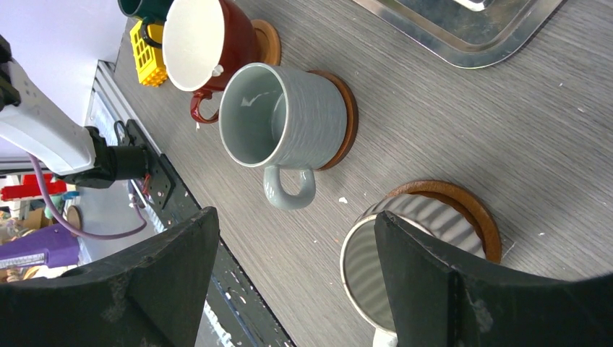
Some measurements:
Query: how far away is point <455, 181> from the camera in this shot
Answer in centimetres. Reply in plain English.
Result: It's 26.5 centimeters away.
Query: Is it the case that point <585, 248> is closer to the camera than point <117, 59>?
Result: Yes.
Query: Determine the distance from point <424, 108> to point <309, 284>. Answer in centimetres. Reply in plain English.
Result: Roughly 23.4 centimeters in a straight line.
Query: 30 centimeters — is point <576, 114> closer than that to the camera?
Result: Yes.
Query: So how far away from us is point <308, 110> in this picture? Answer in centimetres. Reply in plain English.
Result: Depth: 26.4 centimeters.
